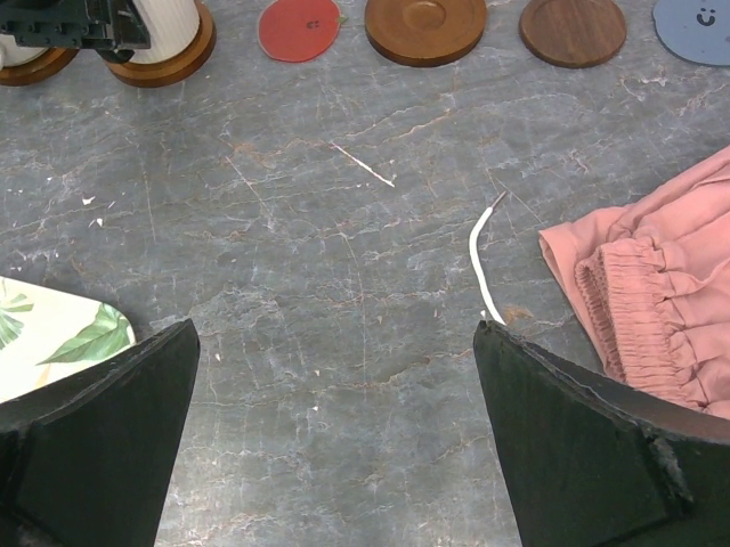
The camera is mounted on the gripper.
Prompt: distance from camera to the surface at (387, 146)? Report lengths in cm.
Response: about 40.7 cm

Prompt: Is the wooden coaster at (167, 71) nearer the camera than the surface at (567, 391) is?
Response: no

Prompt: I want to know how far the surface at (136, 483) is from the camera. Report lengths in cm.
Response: about 10.2 cm

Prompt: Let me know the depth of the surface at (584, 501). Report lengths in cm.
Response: about 8.6 cm

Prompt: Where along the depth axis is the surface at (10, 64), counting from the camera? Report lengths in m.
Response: about 0.436 m

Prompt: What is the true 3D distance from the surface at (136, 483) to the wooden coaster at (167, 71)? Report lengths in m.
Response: about 0.424 m

